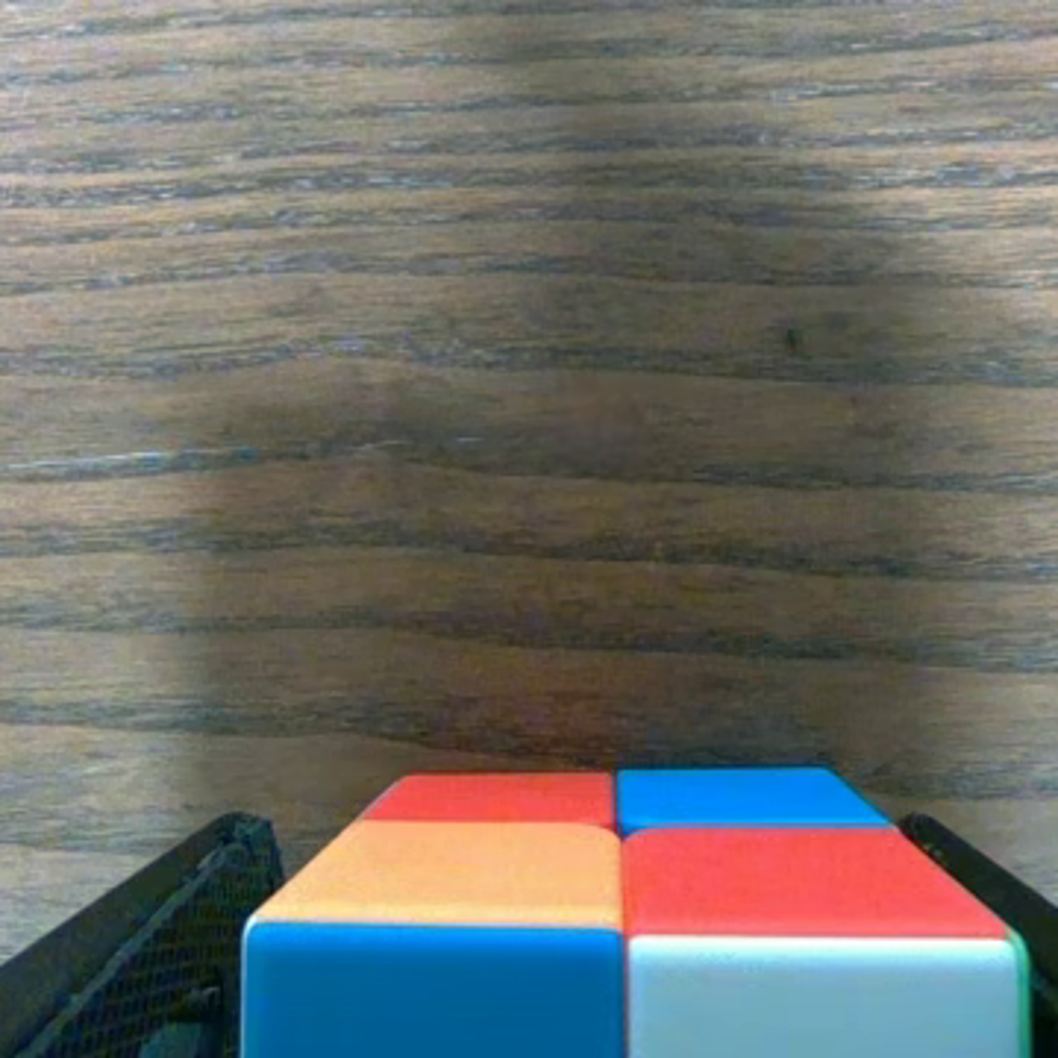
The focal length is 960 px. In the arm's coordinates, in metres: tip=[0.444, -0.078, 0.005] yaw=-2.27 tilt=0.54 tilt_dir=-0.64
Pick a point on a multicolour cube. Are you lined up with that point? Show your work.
Multicolour cube: at (627, 894)
Spot straight below the gripper: (548, 869)
Error right in the image: about 0.006 m
Error up in the image: about 0.005 m, after correcting for the viewing angle (in raw pixels, the point is below the landing spot)
Image right, in the arm's axes = (cos(yaw), sin(yaw)) = (cos(-2.27), sin(-2.27)) = (-0.644, -0.765)
Image up, in the arm's axes = (-sin(yaw), cos(yaw)) = (0.765, -0.644)
Move = error right * image right + error up * image up = 0.006 * (-0.644, -0.765) + 0.005 * (0.765, -0.644) = (0.000, -0.008) m
Goal = tip + move = (0.444, -0.078) + (0.000, -0.008) = (0.444, -0.086) m
Distance to move = sqrt(0.000^2 + (-0.008)^2) = 0.008 m
Lined up (within 0.02 m)? 0.008 < 0.02, so yes
